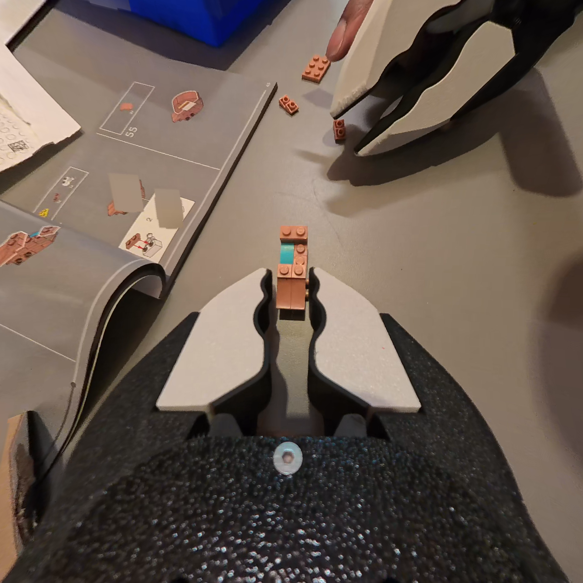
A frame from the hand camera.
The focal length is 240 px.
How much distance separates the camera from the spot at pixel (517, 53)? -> Roughly 13.3 centimeters.
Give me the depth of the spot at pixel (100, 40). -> Roughly 23.5 centimeters.
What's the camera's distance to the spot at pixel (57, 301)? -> Roughly 12.4 centimeters.
